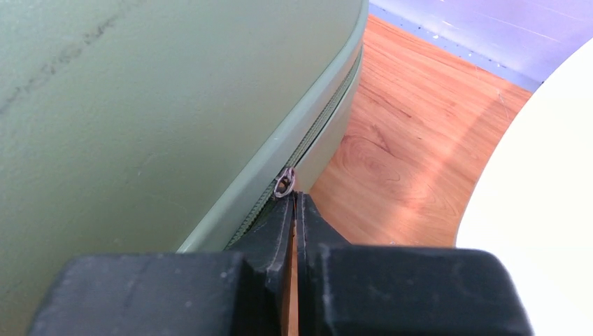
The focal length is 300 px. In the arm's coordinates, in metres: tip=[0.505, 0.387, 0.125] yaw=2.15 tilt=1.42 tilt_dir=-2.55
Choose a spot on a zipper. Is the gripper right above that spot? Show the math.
Zipper: at (280, 187)
Going straight down, the gripper lands at: (281, 202)
Error right in the image ≈ 0.001 m
Error up in the image ≈ 0.000 m
Image right, in the arm's axes = (cos(yaw), sin(yaw)) = (cos(2.15), sin(2.15)) = (-0.547, 0.837)
Image up, in the arm's axes = (-sin(yaw), cos(yaw)) = (-0.837, -0.547)
Move = error right · image right + error up · image up = 0.001 · (-0.547, 0.837) + 0.000 · (-0.837, -0.547) = (-0.001, 0.001) m
Goal = tip + move = (0.505, 0.387) + (-0.001, 0.001) = (0.504, 0.388) m
Distance to move = √((-0.001)² + 0.001²) = 0.001 m
Lined up (within 0.02 m)? 0.001 < 0.02, so yes
